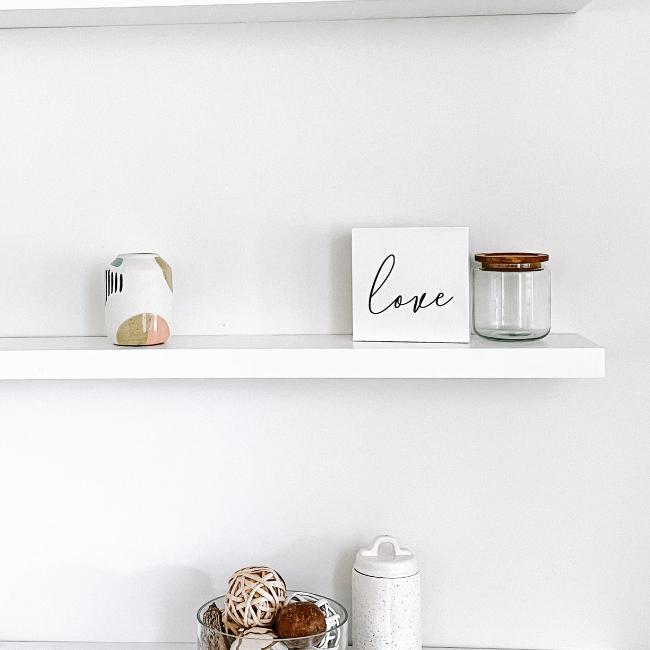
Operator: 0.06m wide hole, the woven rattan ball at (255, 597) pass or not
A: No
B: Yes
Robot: A
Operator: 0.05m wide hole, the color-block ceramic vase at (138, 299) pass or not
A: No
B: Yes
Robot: A
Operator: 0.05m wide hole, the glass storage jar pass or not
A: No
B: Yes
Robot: A
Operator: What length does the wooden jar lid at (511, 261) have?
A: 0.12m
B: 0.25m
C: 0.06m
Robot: A
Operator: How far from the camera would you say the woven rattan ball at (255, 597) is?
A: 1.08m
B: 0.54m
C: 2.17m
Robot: C
